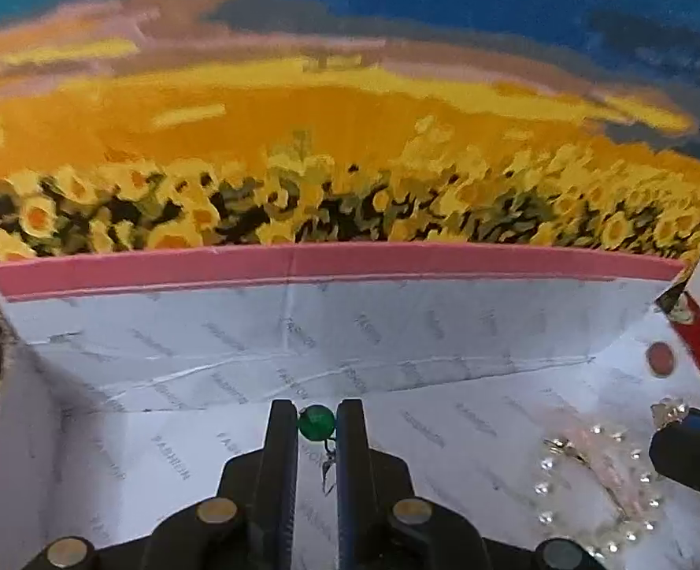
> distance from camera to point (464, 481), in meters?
About 0.183 meters from the camera.
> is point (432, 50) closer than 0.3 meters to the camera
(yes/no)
Yes.
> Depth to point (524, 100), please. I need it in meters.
Estimated at 0.165 meters.
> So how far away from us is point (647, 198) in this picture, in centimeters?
It's 21.7 centimeters away.
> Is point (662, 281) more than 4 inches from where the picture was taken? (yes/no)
Yes.
